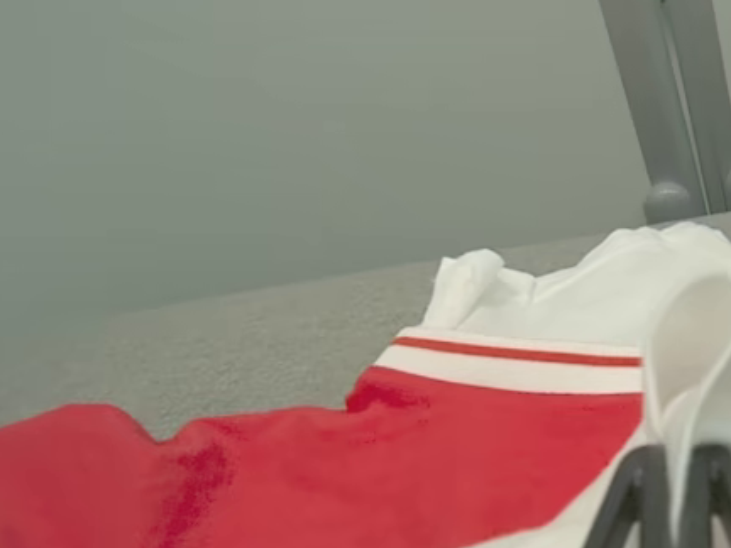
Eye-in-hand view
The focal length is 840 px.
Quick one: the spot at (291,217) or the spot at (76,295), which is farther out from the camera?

spot at (76,295)

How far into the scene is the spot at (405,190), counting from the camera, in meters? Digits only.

0.730

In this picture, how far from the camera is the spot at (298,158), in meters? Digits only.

0.751

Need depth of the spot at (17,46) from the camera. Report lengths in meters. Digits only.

0.789

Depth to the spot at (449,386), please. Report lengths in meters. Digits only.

0.268

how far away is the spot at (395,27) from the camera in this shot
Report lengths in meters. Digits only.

0.653

